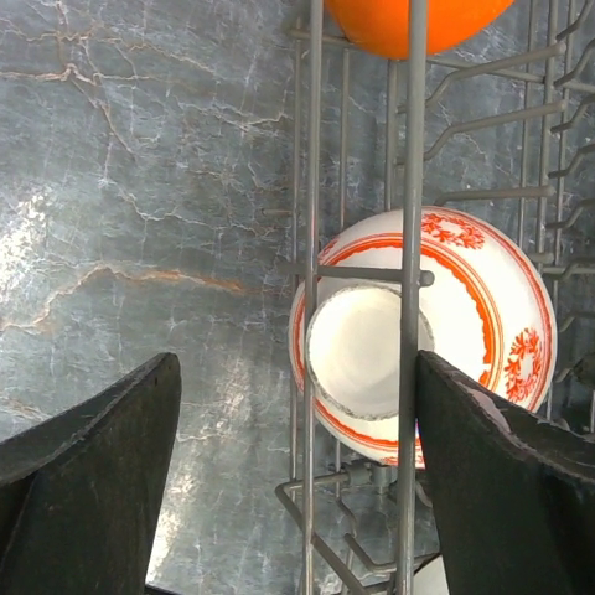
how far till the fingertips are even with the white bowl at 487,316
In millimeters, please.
31 millimeters
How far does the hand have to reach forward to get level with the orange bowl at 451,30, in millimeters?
134 millimeters
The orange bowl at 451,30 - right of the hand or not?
Yes
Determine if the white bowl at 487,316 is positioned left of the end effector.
No
